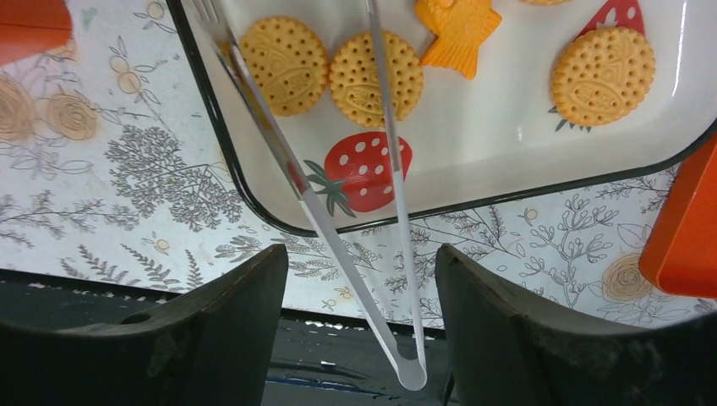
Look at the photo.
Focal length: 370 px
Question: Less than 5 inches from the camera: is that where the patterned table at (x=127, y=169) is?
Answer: No.

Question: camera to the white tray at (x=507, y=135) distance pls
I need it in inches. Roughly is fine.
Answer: Depth: 8 inches.

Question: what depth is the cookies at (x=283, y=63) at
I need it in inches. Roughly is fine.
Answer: It's about 7 inches away.

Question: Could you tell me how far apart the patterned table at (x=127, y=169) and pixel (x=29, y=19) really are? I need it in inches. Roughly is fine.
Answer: Straight line: 3 inches.

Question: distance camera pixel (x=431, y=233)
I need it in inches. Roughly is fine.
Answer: Looks like 9 inches.

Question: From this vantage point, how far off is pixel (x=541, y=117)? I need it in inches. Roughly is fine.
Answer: It's about 8 inches away.

